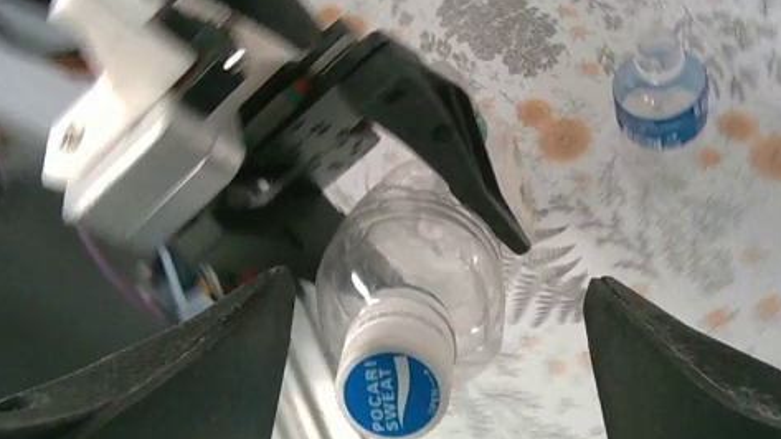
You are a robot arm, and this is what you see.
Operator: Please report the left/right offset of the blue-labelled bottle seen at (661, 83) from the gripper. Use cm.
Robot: Relative to the jaws, the side-to-side position of the blue-labelled bottle seen at (661, 83) is 14.1 cm to the right.
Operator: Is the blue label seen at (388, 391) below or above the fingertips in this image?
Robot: The blue label seen at (388, 391) appears below the fingertips in the image.
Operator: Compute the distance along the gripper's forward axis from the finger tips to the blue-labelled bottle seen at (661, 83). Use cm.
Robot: Counting only the direction the gripper points, the blue-labelled bottle seen at (661, 83) is ahead of the jaw tips by 25.3 cm.
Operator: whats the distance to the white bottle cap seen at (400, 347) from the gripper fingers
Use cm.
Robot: Distance from the claw tips to the white bottle cap seen at (400, 347) is estimated at 2.4 cm.
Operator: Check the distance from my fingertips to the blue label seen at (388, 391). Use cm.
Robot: The gap between the jaw tips and the blue label seen at (388, 391) is about 3.4 cm.
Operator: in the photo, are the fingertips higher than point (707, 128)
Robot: No.
